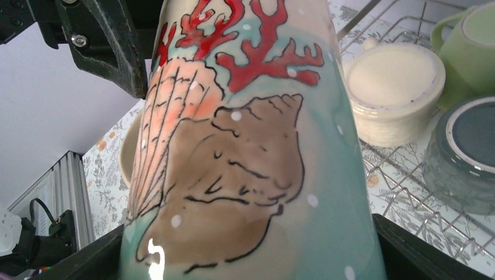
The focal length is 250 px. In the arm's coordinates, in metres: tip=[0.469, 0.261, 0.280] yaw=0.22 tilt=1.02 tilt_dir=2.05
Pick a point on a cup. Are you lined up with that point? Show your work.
Cup: pixel (248, 208)
Where the gripper would land if lowered straight down: (253, 231)
Gap right in the image ≈ 0.014 m
Gap up in the image ≈ -0.001 m
Image right, in the arm's axes = (cos(yaw), sin(yaw)) = (cos(0.22), sin(0.22)) = (0.976, 0.218)
Image up, in the arm's axes = (-sin(yaw), cos(yaw)) = (-0.218, 0.976)
Move = gap right × image right + gap up × image up = 0.014 × (0.976, 0.218) + (-0.001) × (-0.218, 0.976) = (0.014, 0.002) m
Target = tip + move = (0.469, 0.261) + (0.014, 0.002) = (0.483, 0.263) m
Distance to move = √(0.014² + 0.002²) = 0.014 m
Lined up (within 0.02 m)? 0.014 < 0.02, so yes
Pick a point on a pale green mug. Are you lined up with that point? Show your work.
Pale green mug: pixel (466, 49)
Where the gripper would land if lowered straight down: (253, 231)
Gap right in the image ≈ 0.157 m
Gap up in the image ≈ 0.173 m
Image right, in the arm's axes = (cos(yaw), sin(yaw)) = (cos(0.22), sin(0.22)) = (0.976, 0.218)
Image up, in the arm's axes = (-sin(yaw), cos(yaw)) = (-0.218, 0.976)
Move = gap right × image right + gap up × image up = 0.157 × (0.976, 0.218) + 0.173 × (-0.218, 0.976) = (0.116, 0.203) m
Target = tip + move = (0.469, 0.261) + (0.116, 0.203) = (0.585, 0.464) m
Distance to move = √(0.116² + 0.203²) = 0.234 m
Lined up (within 0.02 m)? 0.234 ≥ 0.02, so no
